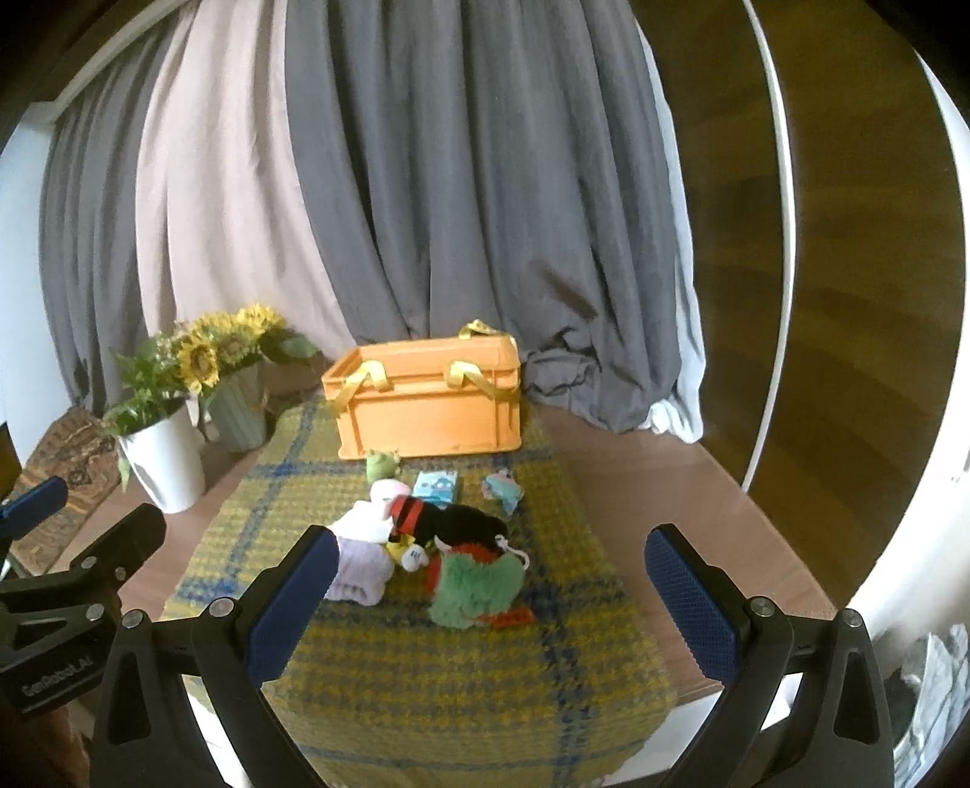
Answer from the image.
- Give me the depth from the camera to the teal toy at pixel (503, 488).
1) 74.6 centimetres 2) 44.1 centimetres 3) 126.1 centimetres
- 2
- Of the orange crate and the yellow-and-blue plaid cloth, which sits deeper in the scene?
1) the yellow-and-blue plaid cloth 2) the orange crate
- 2
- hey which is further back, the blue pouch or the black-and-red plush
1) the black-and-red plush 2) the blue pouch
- 2
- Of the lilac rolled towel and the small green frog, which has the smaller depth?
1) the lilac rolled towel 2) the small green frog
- 1
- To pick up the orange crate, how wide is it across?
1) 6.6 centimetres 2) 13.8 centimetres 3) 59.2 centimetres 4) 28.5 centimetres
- 4
